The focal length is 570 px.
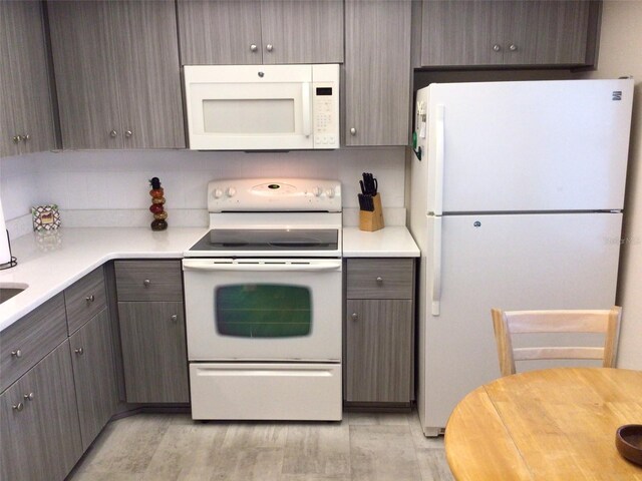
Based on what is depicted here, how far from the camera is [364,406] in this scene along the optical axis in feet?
9.41

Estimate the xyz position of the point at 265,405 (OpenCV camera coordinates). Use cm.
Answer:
(-27, 80, 276)

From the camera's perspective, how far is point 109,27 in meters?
2.70

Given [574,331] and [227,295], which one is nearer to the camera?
[574,331]

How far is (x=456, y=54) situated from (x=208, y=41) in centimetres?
118

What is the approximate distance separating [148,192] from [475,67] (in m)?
1.88

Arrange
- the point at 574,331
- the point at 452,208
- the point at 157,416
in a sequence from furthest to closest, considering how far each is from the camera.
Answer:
1. the point at 157,416
2. the point at 452,208
3. the point at 574,331

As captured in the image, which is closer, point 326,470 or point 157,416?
point 326,470

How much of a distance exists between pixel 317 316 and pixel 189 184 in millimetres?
1130

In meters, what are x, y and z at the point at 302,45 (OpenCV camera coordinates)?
(-0.09, -0.93, 2.70)

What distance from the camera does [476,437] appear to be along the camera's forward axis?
131cm

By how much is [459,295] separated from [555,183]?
24.2 inches

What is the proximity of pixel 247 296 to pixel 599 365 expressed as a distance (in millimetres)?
1548

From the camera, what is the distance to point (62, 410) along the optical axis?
2.21 meters

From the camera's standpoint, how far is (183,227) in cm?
321

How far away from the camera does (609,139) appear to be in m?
2.32

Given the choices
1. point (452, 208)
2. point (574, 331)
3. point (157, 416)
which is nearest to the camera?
point (574, 331)

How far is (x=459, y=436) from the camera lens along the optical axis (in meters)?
1.32

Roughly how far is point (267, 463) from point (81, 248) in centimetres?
135

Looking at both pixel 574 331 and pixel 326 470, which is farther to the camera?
pixel 326 470

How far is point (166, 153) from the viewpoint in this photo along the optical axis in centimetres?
317

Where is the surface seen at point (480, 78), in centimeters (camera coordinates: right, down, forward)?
(85, -86, 300)

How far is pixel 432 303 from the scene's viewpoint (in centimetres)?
248
